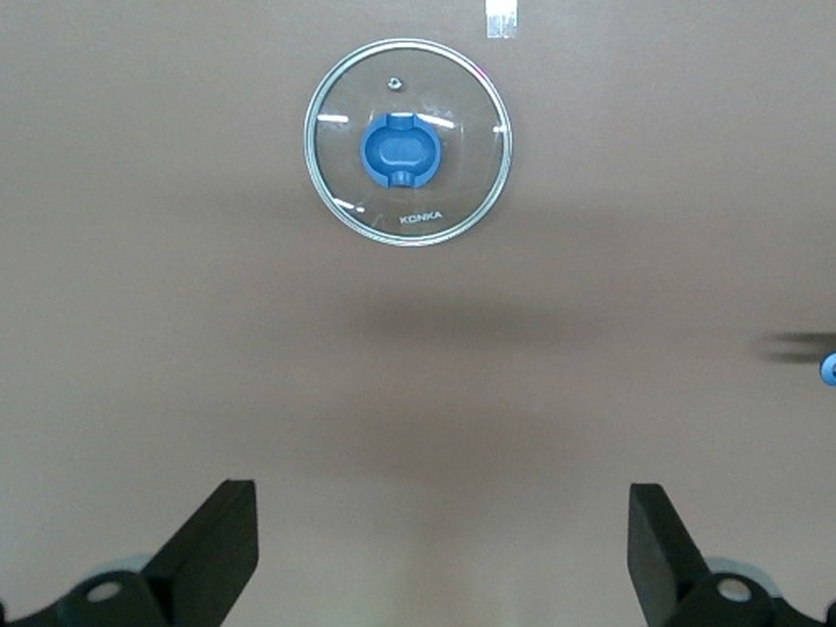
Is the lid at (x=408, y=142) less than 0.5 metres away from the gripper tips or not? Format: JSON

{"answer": true}

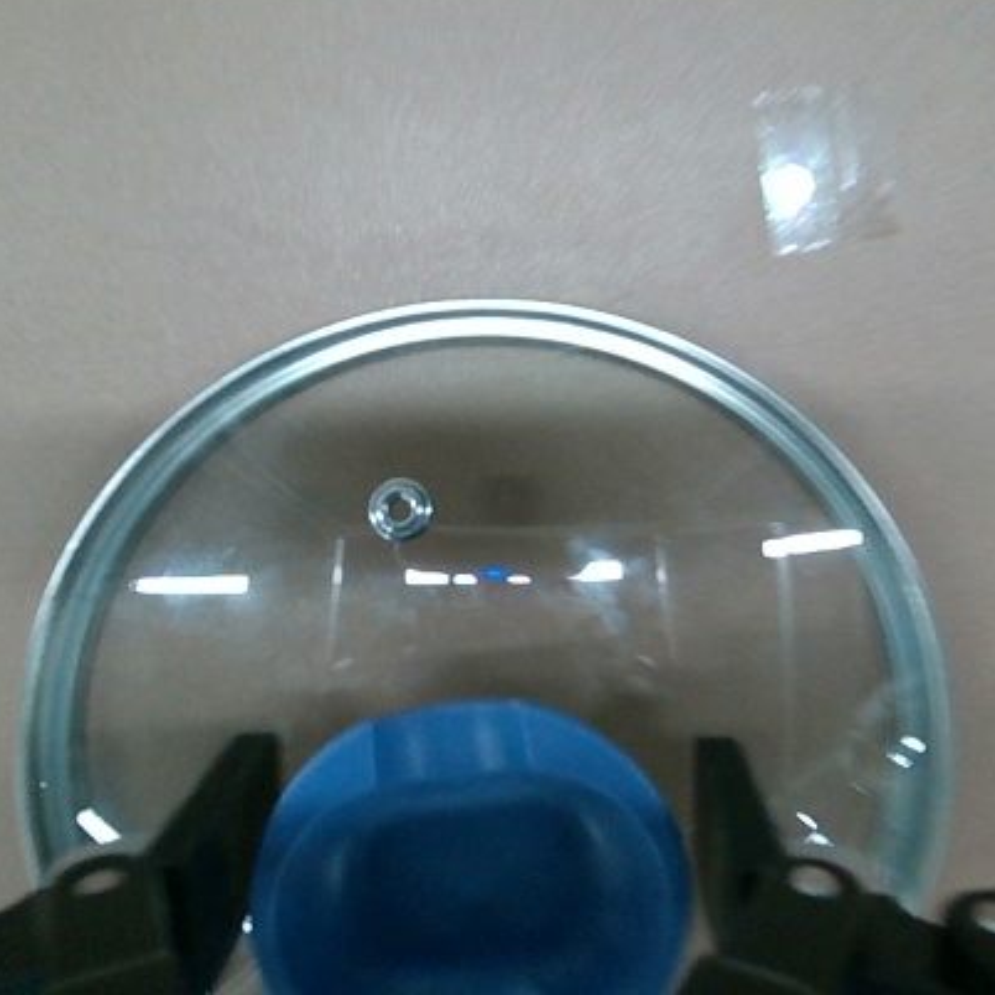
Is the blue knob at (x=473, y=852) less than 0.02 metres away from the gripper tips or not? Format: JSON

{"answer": false}

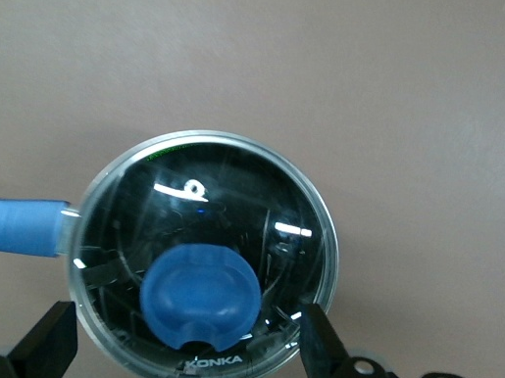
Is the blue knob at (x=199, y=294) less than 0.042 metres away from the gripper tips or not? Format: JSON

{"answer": true}

